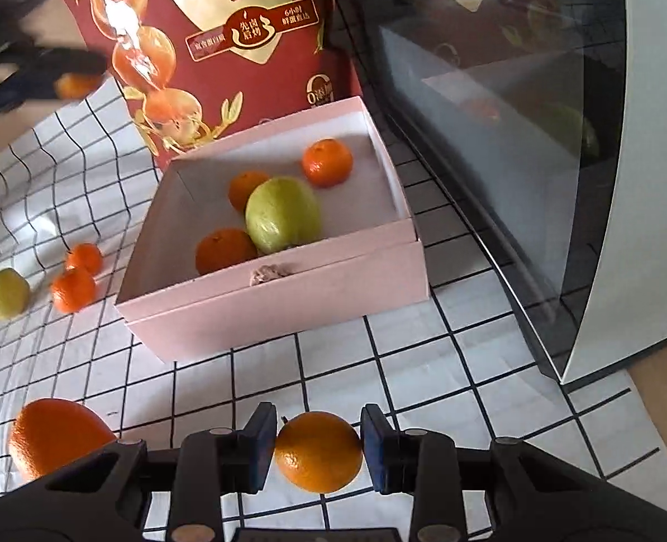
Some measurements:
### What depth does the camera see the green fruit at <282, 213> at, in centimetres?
About 29.5 centimetres

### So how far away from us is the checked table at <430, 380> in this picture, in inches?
About 8.9 inches

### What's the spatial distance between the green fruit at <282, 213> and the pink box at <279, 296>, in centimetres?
About 7.2 centimetres

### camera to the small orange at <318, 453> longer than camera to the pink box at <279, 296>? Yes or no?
No

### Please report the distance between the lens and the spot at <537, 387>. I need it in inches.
About 8.0 inches

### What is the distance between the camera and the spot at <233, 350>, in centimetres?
About 28.2 centimetres

